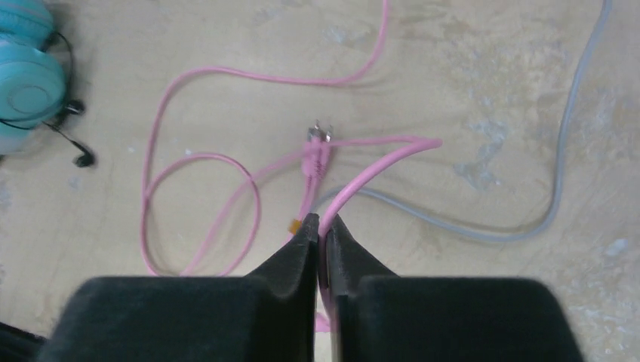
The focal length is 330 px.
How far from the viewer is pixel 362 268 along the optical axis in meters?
0.08

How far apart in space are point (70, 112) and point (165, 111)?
0.12 m

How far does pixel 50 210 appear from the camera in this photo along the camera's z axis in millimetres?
373

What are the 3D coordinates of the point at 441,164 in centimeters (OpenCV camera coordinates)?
(9.6, -1.8, 27.2)

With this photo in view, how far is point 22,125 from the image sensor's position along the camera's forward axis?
1.112ft

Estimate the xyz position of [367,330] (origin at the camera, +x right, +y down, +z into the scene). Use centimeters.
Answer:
(0.4, 1.4, 3.3)

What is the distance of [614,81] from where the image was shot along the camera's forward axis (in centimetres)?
24.4

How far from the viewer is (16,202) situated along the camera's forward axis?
38.6cm

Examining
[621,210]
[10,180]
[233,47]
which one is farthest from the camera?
[10,180]

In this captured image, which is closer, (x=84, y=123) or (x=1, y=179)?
(x=84, y=123)

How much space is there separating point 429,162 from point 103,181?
0.34 meters

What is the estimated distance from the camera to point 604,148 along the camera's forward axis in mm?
245

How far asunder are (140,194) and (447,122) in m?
0.31

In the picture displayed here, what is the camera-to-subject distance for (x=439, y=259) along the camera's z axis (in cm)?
27.1

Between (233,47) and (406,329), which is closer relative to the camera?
(406,329)

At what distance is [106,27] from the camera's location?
36.1cm

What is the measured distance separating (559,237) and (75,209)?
1.564 ft
